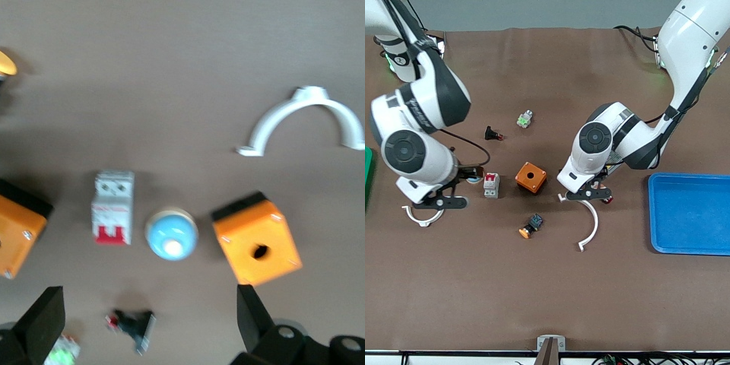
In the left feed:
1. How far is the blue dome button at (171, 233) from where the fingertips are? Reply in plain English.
Straight-line range from the fingertips to the blue dome button at (171, 233): 18 centimetres.
